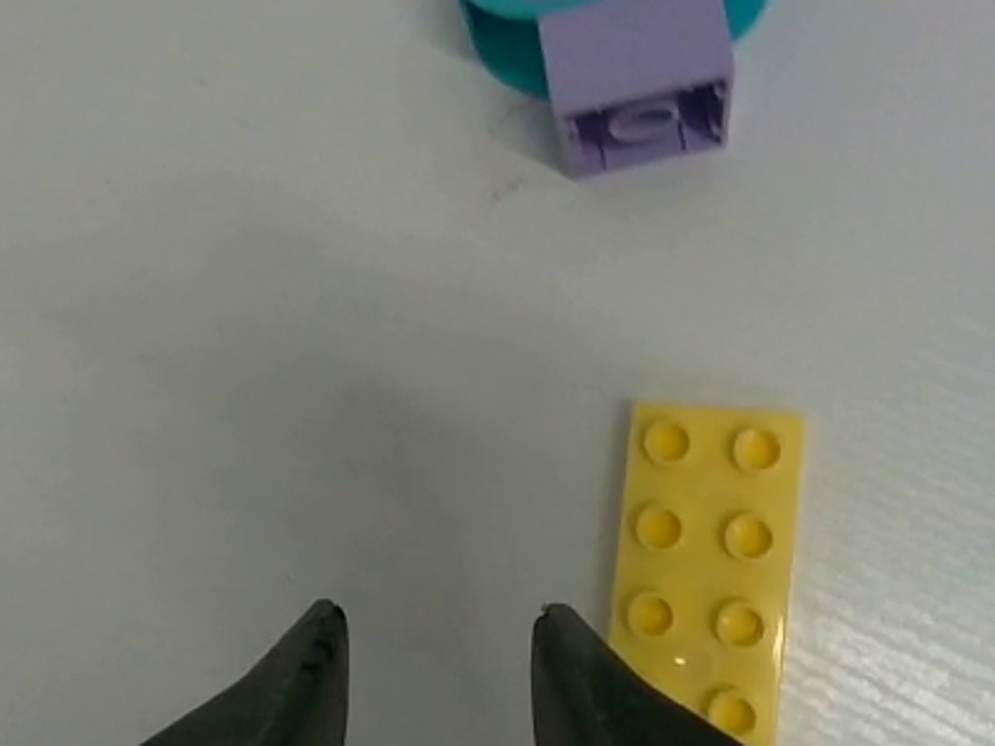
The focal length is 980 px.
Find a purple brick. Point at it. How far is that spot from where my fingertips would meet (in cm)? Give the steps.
Where the fingertips would meet: pixel (438, 630), depth ~ 14.9 cm
Purple brick: pixel (642, 63), depth ~ 16.8 cm
Forward = object depth - fingertip depth = 16.8 - 14.9 = 1.9 cm
Right of the fingertips ~ 3.5 cm
Down from the fingertips ~ -9.4 cm
Straight-line distance = sqrt(forward**2 + right**2 + down**2) = sqrt(1.9**2 + 3.5**2 + (-9.4)**2) = 10.2 cm
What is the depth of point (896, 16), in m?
0.189
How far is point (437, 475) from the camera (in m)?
0.201
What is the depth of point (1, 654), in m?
0.219
